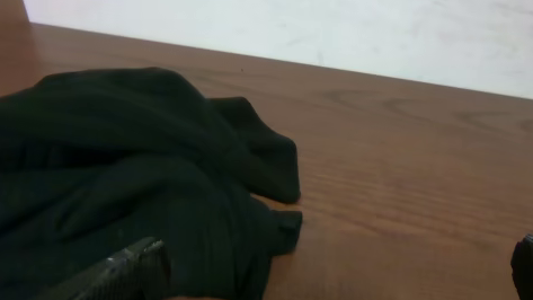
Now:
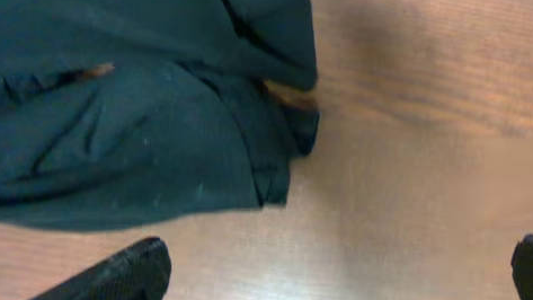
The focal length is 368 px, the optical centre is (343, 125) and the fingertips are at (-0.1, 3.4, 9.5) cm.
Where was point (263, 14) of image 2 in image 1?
[257, 150]
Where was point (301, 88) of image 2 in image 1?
[285, 201]
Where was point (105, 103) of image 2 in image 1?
[101, 181]
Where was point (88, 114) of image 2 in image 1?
[78, 192]
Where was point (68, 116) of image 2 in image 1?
[54, 194]
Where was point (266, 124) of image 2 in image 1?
[253, 217]
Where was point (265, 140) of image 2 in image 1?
[250, 230]
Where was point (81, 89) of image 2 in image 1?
[84, 171]
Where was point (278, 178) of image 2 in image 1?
[258, 268]
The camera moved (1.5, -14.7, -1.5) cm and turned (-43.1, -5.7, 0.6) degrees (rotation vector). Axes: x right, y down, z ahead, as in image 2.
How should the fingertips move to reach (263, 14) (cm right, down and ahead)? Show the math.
In image 1: (257, 150)
Lens distortion: small
With the camera's turn undone = (257, 150) rotated by (43.1, 5.7, -0.6) degrees = (277, -171)
Disparity in y = -171 − 14 = -185 px
Pixels from centre = -171 − 125 = -296 px
Depth = (focal length × move down − pixels from centre × move ahead) ÷ disparity = (368 × (-14.7) − (-296) × (-1.5)) ÷ (-185) = (-5409.6 − 444) ÷ (-185) = -5853.6 ÷ (-185) = 31.6 cm
Right of the camera = (x − centre x) × depth ÷ focal length = (263 − 343) × 31.6 ÷ 368 = -6.9 cm
Down from the camera = (y − centre y) × depth ÷ focal length = (14 − 125) × 31.6 ÷ 368 = -9.5 cm
From the fingertips = (right, down, depth) − fingertips = (-6.9, -9.5, 31.6) − (-0.1, 3.4, 9.5) = (-6.8, -12.9, 22.1) cm
Between the fingers? no
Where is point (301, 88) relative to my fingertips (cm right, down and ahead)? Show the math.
In image 1: (285, 201)
Lens distortion: small
With the camera's turn undone = (285, 201) rotated by (43.1, 5.7, -0.6) degrees = (317, -99)
Disparity in y = -99 − 88 = -187 px
Pixels from centre = -99 − 125 = -224 px
Depth = (focal length × move down − pixels from centre × move ahead) ÷ disparity = (368 × (-14.7) − (-224) × (-1.5)) ÷ (-187) = (-5409.6 − 336) ÷ (-187) = -5745.6 ÷ (-187) = 30.7 cm
Right of the camera = (x − centre x) × depth ÷ focal length = (301 − 343) × 30.7 ÷ 368 = -3.5 cm
Down from the camera = (y − centre y) × depth ÷ focal length = (88 − 125) × 30.7 ÷ 368 = -3.1 cm
From the fingertips = (right, down, depth) − fingertips = (-3.5, -3.1, 30.7) − (-0.1, 3.4, 9.5) = (-3.4, -6.5, 21.2) cm
Between the fingers? no
